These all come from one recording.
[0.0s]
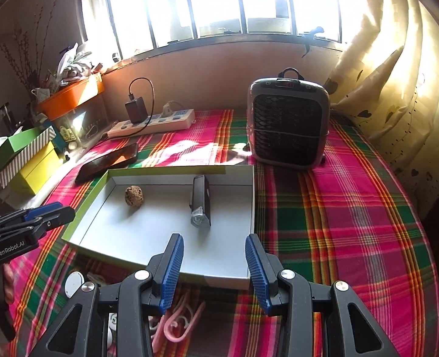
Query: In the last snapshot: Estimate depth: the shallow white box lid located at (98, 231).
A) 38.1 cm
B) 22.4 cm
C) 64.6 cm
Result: B
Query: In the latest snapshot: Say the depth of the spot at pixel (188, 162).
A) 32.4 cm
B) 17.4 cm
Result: A
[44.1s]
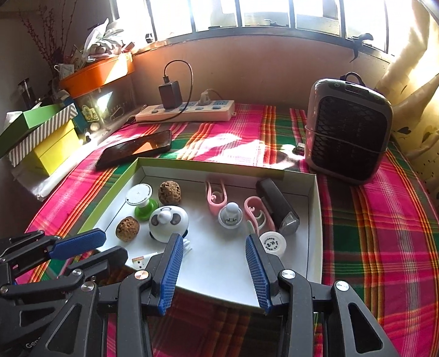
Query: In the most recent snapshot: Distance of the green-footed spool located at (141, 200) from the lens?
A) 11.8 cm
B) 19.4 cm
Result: B
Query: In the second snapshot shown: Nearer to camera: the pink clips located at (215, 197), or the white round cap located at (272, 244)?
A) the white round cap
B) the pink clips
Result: A
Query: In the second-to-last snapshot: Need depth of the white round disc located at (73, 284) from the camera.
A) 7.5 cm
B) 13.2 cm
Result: B
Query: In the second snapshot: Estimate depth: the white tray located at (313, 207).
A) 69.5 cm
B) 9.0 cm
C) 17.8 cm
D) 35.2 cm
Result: C
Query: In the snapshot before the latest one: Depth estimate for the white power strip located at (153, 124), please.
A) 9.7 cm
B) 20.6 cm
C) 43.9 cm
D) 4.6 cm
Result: C
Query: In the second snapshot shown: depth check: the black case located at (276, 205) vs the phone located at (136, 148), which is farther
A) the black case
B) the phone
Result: B
